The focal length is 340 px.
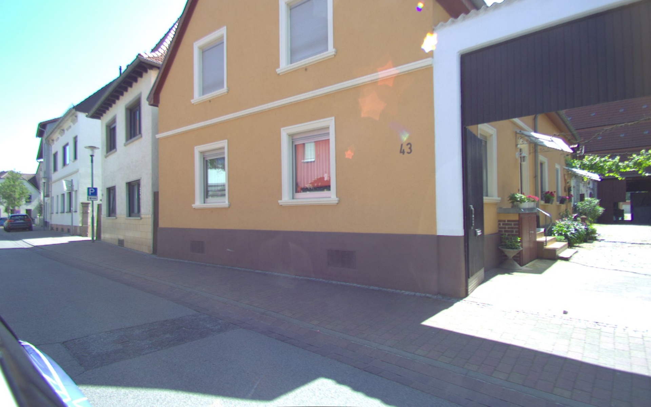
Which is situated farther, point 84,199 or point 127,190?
point 84,199

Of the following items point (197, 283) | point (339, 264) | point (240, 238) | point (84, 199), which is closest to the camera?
point (339, 264)

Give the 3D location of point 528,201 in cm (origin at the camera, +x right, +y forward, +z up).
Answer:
(672, 1090, 3)

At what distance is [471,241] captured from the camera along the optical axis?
18.3 ft

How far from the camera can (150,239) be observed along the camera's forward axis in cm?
1186

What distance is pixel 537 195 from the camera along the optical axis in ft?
37.7

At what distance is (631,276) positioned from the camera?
412 inches

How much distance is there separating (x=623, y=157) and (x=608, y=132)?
39.1 m

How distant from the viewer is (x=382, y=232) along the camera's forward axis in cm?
638

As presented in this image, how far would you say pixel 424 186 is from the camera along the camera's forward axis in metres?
5.94

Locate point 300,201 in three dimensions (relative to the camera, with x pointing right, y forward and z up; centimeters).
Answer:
(-48, 824, 2)

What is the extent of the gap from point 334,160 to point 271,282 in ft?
10.3

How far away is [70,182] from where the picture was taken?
2495 cm

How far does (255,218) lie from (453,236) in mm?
4760

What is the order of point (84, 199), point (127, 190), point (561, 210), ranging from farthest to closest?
point (84, 199), point (561, 210), point (127, 190)

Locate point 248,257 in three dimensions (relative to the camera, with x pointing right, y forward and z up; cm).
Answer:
(-181, 846, -134)

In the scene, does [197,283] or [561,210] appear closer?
[197,283]

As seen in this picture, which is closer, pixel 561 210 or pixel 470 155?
pixel 470 155

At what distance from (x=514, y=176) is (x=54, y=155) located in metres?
35.5

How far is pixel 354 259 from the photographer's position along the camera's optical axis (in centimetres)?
669

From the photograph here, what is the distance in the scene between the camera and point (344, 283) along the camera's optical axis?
22.1ft

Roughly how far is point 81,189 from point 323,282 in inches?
876

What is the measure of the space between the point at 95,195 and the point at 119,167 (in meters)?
10.0
